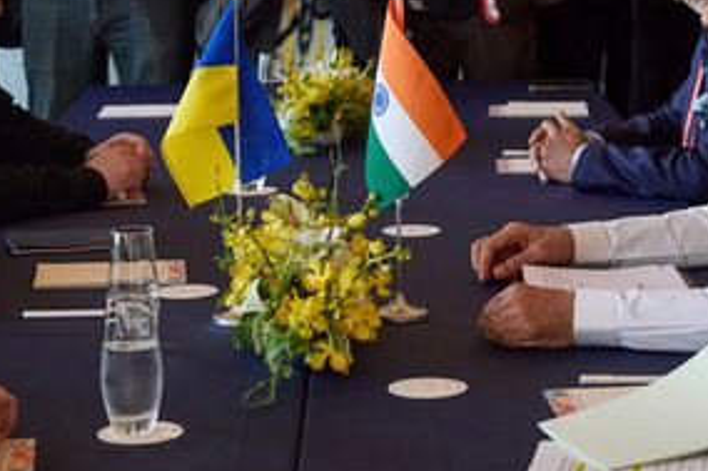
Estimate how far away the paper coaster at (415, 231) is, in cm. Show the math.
Edges: (382, 229), (442, 231)
True size ≈ 10.1 cm
Size in the image = √((442 − 382)² + (231 − 229)²) = 60 px
Focal length ≈ 2010 px
Depth = focal length × true size / size in the image = 2010 × 10.1 / 60 = 338.4 cm
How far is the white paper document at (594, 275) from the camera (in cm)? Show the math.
Edges: (523, 278), (683, 276)
True size ≈ 24.2 cm
Size in the image = √((683 − 523)² + (278 − 276)²) = 160 px
Depth = focal length × true size / size in the image = 2010 × 24.2 / 160 = 304.0 cm
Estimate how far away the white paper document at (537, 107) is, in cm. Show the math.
Edges: (487, 109), (588, 109)
True size ≈ 25.0 cm
Size in the image = 588 − 487 = 101 px
Depth = focal length × true size / size in the image = 2010 × 25.0 / 101 = 497.5 cm
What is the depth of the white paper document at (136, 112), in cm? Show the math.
Edges: (97, 112), (175, 112)
True size ≈ 19.4 cm
Size in the image = 175 − 97 = 78 px
Depth = focal length × true size / size in the image = 2010 × 19.4 / 78 = 499.9 cm
